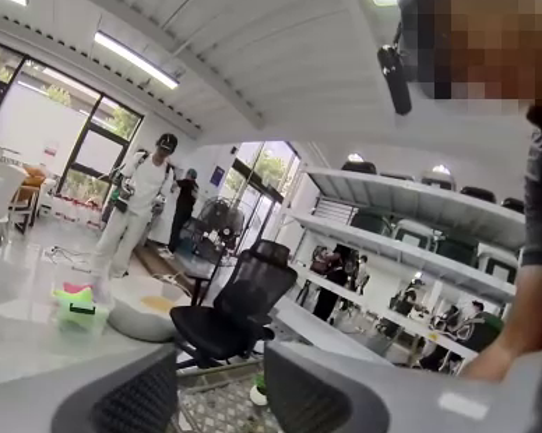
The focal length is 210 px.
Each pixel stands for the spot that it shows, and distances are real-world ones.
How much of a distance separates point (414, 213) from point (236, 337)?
1696 mm

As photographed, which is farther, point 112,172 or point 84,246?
point 112,172

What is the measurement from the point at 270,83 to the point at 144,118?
2.617m

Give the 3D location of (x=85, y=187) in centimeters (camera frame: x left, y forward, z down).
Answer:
(336.4, 296.5, -64.4)

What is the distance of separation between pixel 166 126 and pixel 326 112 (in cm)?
303.6

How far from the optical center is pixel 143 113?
133.23 inches

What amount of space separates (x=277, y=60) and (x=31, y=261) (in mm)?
3185

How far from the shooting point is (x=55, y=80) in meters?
2.065

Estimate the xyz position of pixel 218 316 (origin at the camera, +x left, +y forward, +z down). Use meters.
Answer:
(0.354, 1.360, 0.715)

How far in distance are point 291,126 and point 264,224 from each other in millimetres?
4534

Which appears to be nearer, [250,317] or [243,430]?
[243,430]

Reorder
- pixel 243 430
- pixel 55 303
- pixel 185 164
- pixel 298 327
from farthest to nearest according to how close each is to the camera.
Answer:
pixel 185 164 > pixel 298 327 > pixel 55 303 > pixel 243 430

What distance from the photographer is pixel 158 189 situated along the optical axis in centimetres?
176.5

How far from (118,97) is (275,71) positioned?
9.695ft

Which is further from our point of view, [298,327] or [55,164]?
[55,164]

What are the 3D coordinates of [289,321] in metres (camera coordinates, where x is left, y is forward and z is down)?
(-0.166, 1.479, 0.782)

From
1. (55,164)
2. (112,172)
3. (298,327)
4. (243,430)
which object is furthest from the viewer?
(112,172)

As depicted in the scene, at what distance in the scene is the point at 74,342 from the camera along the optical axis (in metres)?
0.797

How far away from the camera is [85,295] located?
932 millimetres

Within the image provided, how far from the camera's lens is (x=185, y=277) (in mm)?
2693

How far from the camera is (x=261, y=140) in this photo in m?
3.279

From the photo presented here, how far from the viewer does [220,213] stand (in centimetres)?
490.5

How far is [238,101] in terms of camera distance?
2.765 metres
